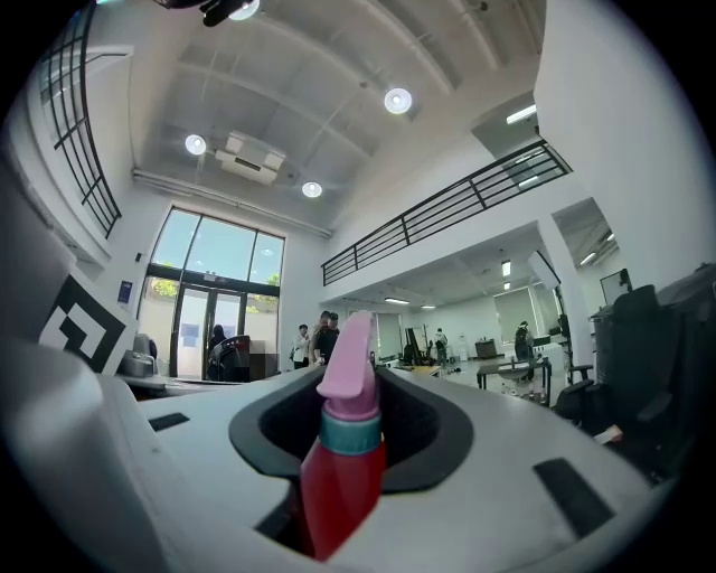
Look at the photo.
**is pixel [345, 157] closer than 2.1 m to the camera
Return a boolean.**
false

**is pixel [422, 212] closer than 1.3 m to the camera
Return a boolean.**
false

**is pixel [289, 178] closer than 8 m to the camera
Return a boolean.**
true

**is pixel [488, 231] closer than 1 m to the camera
Return a boolean.**
false

**is pixel [205, 281] closer than 1.2 m to the camera
Return a boolean.**
false

**is pixel [275, 322] closer than 2 m to the camera
Return a boolean.**
false

